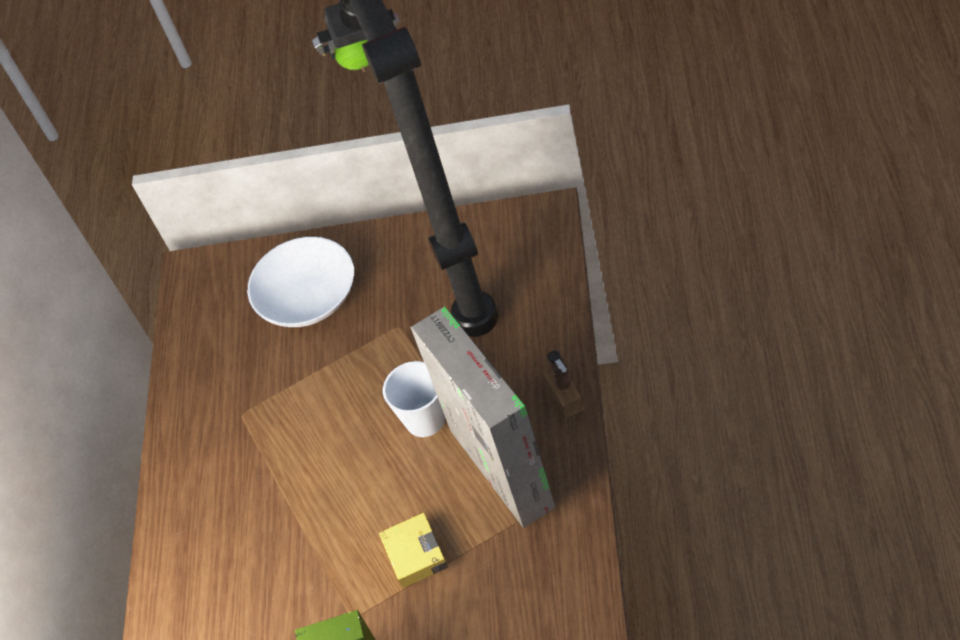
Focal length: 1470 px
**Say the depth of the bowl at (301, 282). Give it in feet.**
8.0 feet

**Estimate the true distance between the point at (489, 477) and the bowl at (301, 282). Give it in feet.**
1.7 feet

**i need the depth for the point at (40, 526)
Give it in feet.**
7.2 feet

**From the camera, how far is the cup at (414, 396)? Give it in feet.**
7.4 feet

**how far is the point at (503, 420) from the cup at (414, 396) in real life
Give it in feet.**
1.2 feet

